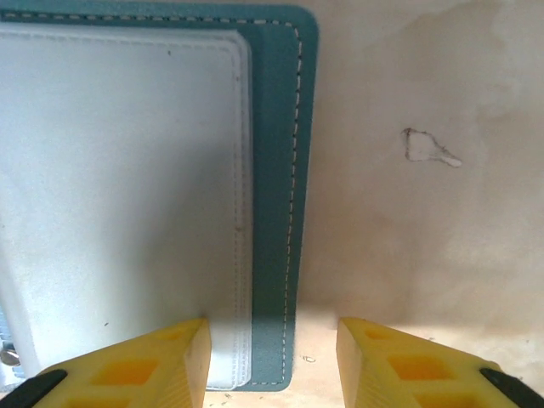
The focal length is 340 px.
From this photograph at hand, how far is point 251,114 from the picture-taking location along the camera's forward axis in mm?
70

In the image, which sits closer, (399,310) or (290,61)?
(290,61)

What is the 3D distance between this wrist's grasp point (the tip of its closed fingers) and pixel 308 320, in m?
0.011

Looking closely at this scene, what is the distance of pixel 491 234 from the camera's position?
0.284 ft

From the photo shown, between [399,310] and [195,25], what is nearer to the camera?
[195,25]

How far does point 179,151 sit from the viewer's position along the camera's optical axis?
71 millimetres

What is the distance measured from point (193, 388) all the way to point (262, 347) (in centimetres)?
2.5

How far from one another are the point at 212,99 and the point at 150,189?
24 millimetres

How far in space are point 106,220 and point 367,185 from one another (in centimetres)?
6.2

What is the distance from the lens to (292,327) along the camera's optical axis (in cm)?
9.6

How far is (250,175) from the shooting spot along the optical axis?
7.5cm

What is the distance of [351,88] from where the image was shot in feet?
0.235

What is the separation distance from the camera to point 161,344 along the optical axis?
2.92 inches

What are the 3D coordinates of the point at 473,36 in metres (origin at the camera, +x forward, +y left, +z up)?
(0.068, -0.041, 0.035)

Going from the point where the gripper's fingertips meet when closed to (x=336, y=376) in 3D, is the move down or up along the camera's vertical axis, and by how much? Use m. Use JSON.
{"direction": "down", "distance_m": 0.019}

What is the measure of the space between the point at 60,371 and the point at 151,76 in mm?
60

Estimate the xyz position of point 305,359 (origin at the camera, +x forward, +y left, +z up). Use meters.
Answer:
(0.103, -0.010, -0.047)

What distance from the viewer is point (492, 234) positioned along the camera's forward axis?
87mm

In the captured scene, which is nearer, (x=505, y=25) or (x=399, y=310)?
(x=505, y=25)

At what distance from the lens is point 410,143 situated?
0.077m

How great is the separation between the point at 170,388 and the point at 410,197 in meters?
0.067

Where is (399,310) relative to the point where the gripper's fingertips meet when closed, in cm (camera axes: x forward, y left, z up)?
(0.3, -3.6, 0.6)

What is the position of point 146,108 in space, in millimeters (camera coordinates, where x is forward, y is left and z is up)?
(67, 25, 20)

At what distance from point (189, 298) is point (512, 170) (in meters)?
0.086

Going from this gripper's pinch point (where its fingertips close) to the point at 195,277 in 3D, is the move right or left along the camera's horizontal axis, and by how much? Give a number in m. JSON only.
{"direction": "left", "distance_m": 0.020}
